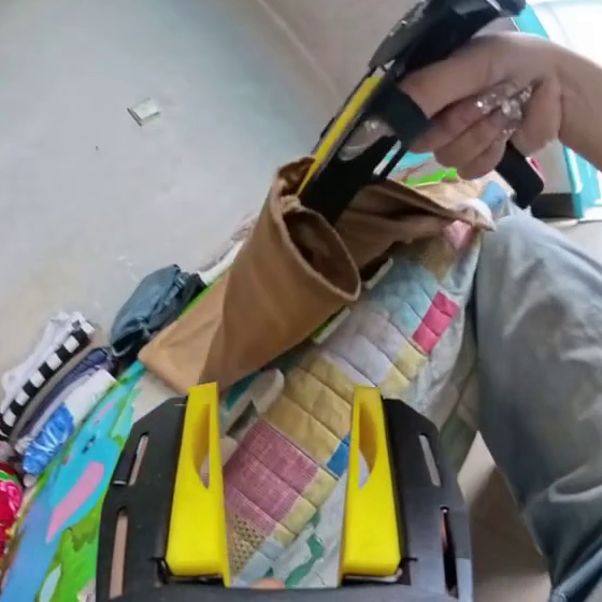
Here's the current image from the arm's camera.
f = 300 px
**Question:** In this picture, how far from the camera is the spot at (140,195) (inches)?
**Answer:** 47.6 in

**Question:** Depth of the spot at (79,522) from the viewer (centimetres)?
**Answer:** 27.7 cm

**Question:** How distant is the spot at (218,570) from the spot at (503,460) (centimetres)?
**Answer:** 47.2 cm

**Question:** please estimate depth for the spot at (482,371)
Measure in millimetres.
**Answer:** 401 mm

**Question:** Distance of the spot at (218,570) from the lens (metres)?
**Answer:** 0.047 m

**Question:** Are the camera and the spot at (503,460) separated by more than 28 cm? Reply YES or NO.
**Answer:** YES

